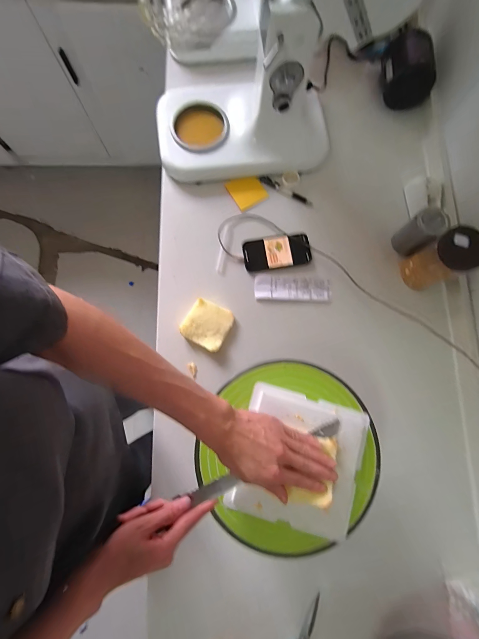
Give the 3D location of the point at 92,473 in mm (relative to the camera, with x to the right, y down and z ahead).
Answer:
(-201, 210, 414)

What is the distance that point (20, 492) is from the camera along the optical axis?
241mm

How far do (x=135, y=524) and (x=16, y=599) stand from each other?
168 mm

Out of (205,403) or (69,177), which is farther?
(69,177)

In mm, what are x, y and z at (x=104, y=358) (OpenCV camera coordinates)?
(-140, 41, 315)

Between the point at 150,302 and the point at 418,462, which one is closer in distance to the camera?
the point at 418,462

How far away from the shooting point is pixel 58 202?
1.68m

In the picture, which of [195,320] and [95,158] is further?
[95,158]

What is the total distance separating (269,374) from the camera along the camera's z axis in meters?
0.50

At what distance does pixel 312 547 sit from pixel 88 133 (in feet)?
5.40

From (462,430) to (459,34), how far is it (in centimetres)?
90.5

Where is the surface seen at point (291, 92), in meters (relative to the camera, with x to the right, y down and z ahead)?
(0.101, -0.442, 0.589)

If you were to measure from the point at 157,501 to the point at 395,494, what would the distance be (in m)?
0.51

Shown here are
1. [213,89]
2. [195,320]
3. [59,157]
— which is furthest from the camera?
[59,157]

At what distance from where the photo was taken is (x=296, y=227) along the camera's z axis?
2.270 ft

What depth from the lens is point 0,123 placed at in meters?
1.26

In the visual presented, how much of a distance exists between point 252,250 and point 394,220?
1.133ft

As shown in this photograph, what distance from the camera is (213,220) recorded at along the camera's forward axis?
0.71 metres

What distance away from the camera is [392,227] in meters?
0.70

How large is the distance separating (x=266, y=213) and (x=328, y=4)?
37.2 centimetres

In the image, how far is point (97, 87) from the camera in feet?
3.68

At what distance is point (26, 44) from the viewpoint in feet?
3.22

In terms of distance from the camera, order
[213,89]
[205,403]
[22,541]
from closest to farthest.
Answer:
1. [22,541]
2. [205,403]
3. [213,89]
